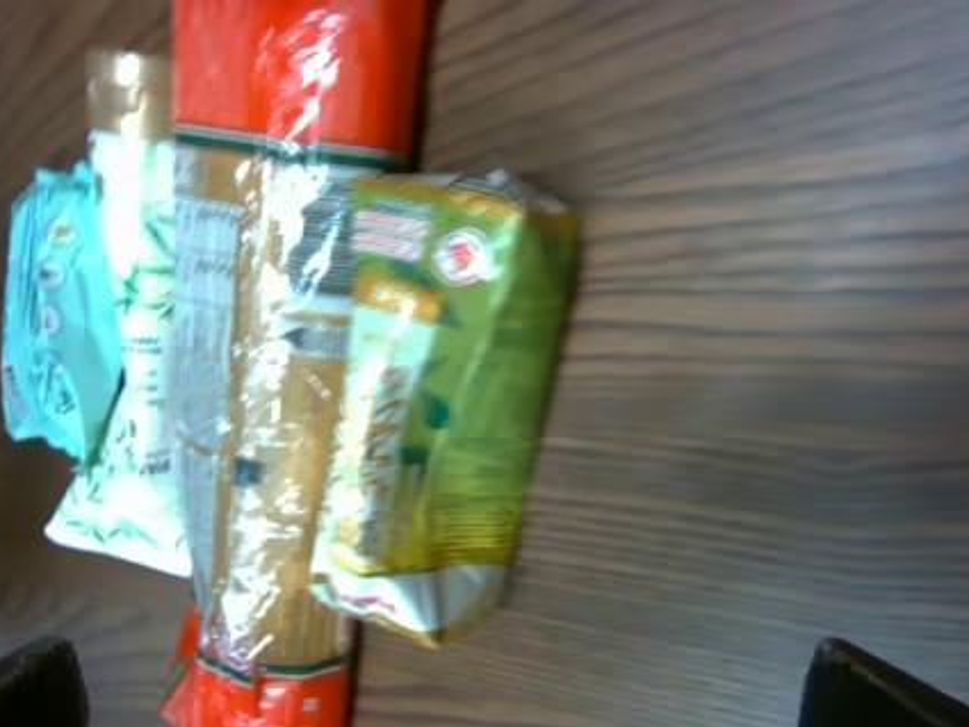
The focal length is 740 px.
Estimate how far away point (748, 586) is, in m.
0.203
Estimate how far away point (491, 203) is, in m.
0.184
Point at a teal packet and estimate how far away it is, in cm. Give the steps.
Position in the image: (62, 327)
Edge pixels: (61, 174), (61, 450)
Apparent span = 450 - 174 = 276 px
Physical span ≈ 11.2 cm
Depth = focal length × physical span / apparent span = 740 × 11.2 / 276 = 30.0 cm
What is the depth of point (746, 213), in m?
0.187
